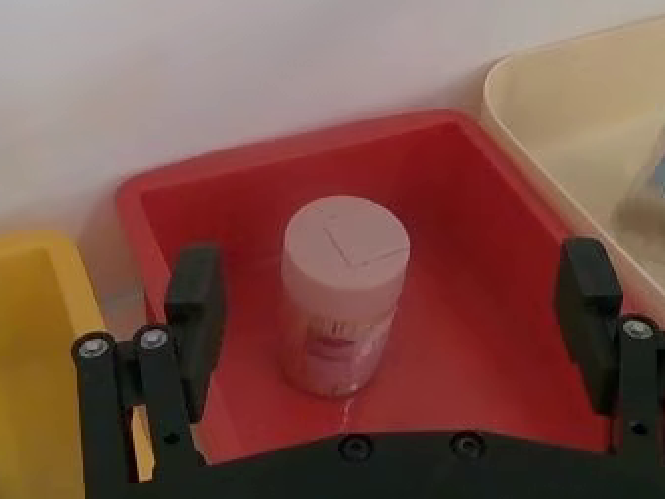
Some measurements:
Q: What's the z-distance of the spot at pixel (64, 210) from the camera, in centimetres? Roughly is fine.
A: 34 cm
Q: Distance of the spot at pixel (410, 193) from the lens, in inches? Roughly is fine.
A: 16 in
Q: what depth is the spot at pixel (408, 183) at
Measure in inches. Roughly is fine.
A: 16 in
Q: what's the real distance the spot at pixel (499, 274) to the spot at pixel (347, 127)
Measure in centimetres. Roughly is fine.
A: 10 cm
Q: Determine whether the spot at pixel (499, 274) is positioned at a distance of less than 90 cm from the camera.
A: yes
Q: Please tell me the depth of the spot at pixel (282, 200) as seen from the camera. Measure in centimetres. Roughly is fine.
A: 37 cm
